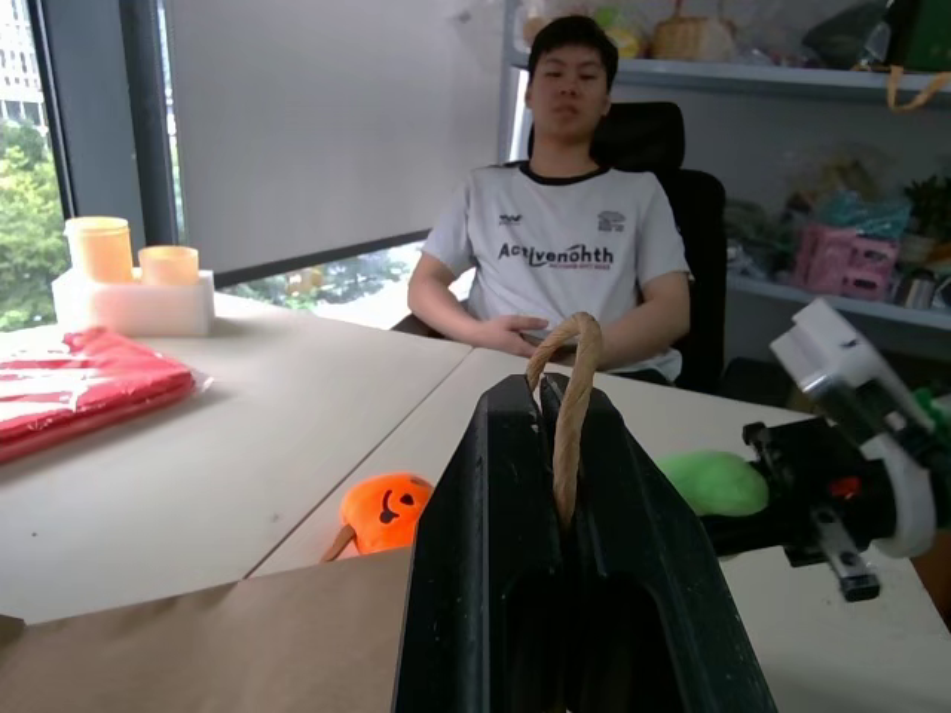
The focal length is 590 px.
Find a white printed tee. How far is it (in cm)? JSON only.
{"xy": [556, 248], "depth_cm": 105.0}
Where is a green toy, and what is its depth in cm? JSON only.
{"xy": [718, 483], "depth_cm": 24.8}
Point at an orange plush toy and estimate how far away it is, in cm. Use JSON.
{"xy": [381, 511], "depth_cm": 33.0}
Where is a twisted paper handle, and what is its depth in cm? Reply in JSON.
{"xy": [583, 326], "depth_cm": 7.6}
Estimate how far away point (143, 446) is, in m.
0.437
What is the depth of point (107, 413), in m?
0.452
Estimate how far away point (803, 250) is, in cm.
131.4
